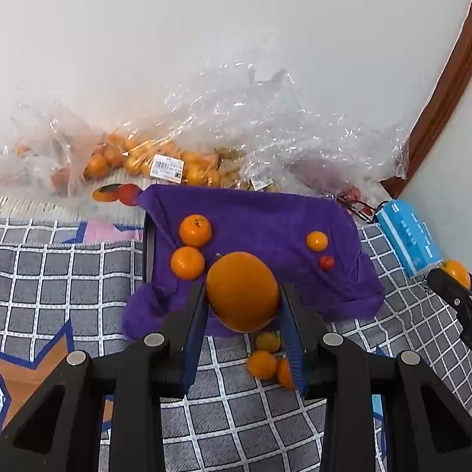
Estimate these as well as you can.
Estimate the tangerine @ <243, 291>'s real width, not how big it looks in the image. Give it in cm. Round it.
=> 3 centimeters
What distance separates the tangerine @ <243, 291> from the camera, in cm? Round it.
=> 10 centimeters
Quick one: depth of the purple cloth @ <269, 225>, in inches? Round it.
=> 16 inches
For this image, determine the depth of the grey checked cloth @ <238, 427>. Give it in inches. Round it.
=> 8 inches
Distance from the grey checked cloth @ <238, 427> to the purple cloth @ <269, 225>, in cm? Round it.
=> 29 centimeters
